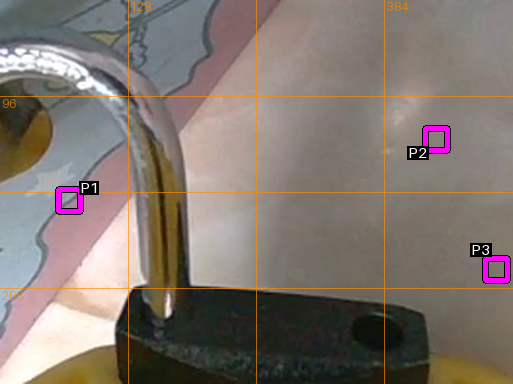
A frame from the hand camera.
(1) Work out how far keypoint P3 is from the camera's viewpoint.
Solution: 91mm
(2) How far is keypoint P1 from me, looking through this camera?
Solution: 111mm
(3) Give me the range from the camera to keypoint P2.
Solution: 93mm
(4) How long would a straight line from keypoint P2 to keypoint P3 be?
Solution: 17mm
